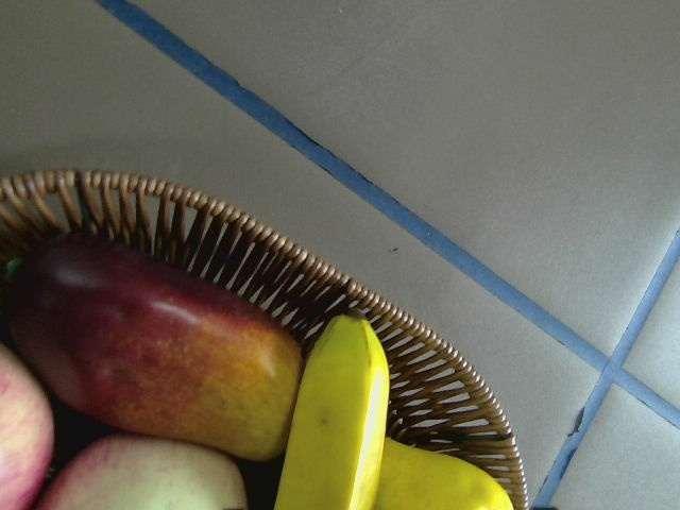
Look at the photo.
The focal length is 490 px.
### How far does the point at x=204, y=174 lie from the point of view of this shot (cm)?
Maybe 23.0 cm.

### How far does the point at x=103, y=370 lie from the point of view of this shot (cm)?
Maybe 16.3 cm.

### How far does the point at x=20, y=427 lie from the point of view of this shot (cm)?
Maybe 15.1 cm.

